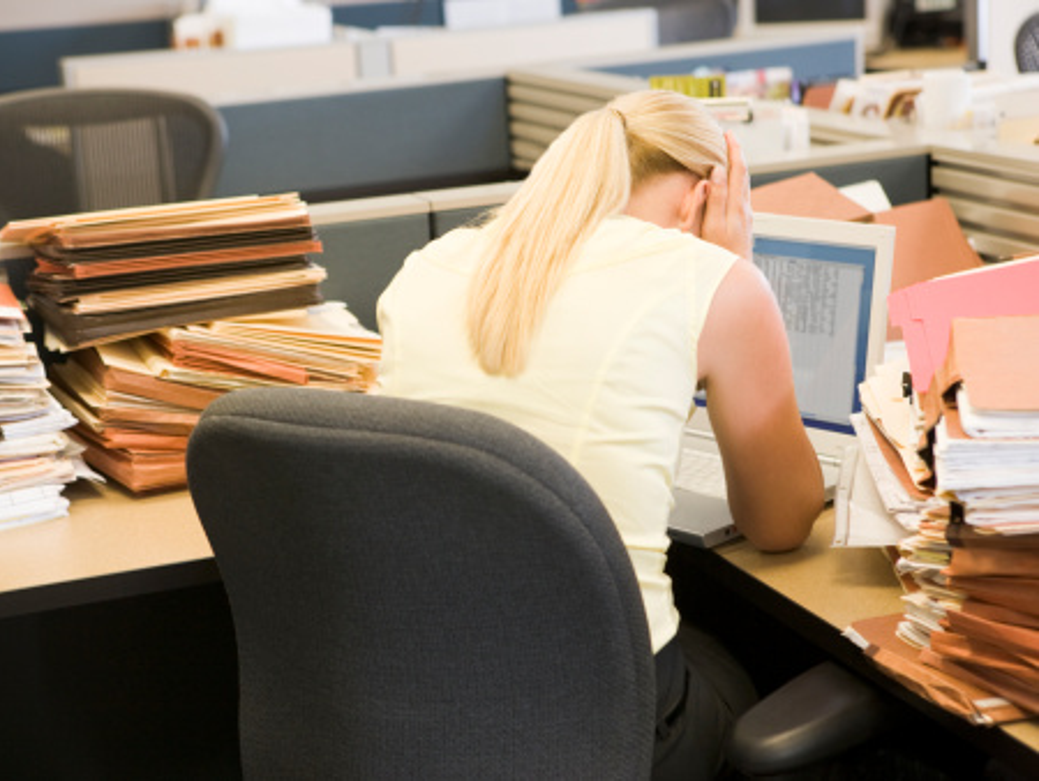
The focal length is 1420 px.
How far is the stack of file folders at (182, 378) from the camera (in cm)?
170.3
